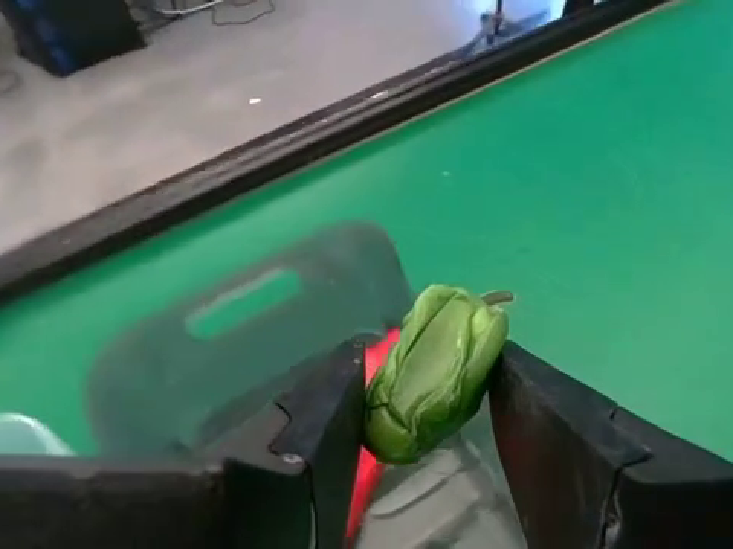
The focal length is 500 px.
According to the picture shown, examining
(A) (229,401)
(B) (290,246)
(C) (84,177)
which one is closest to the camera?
(A) (229,401)

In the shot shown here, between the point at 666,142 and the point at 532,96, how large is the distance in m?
0.109

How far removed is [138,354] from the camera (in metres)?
0.292

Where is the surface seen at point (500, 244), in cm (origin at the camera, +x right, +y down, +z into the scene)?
(8.5, -1.9, 31.4)

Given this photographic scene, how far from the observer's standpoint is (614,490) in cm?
5.7

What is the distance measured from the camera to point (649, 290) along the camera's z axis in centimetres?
28.1

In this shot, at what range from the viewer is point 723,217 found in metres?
0.308

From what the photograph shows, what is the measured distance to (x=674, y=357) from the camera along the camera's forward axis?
255 mm

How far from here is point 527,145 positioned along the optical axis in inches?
14.58

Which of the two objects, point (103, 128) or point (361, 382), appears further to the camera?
point (103, 128)

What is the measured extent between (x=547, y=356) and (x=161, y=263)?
254 mm

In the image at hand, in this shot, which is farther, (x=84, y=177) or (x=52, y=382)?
(x=84, y=177)

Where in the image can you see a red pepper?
[362,485]

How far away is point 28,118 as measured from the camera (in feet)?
6.135

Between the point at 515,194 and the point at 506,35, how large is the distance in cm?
20.6

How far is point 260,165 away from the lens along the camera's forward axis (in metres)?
0.370

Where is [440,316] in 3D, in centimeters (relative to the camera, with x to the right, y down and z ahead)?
(1.4, 0.8, 9.4)

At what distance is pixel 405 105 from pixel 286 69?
1638 mm
